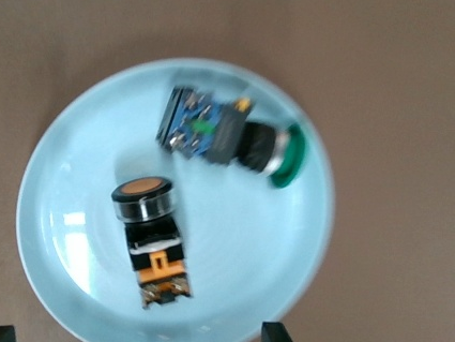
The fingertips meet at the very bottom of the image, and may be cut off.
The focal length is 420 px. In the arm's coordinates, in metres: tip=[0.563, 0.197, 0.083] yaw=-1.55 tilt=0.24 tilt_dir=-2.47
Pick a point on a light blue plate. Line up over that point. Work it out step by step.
Light blue plate: at (255, 237)
Where the gripper would land: (130, 258)
Error right in the image ≈ 0.082 m
Error up in the image ≈ -0.009 m (measured in the arm's xy plane; from this camera angle, the point appears above the landing spot)
Image right, in the arm's axes = (cos(yaw), sin(yaw)) = (cos(-1.55), sin(-1.55)) = (0.021, -1.000)
Image up, in the arm's axes = (-sin(yaw), cos(yaw)) = (1.000, 0.021)
Move = error right × image right + error up × image up = 0.082 × (0.021, -1.000) + (-0.009) × (1.000, 0.021) = (-0.007, -0.082) m
New position = tip + move = (0.563, 0.197) + (-0.007, -0.082) = (0.556, 0.115) m
Distance to move = √((-0.007)² + (-0.082)²) = 0.082 m
Lined up before moving (within 0.02 m)? 0.082 ≥ 0.02, so no
